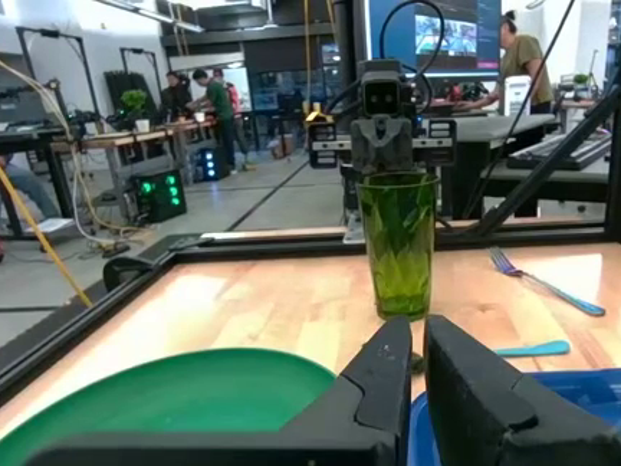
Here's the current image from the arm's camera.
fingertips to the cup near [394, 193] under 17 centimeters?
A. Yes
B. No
B
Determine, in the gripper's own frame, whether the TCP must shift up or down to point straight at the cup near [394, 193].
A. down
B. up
A
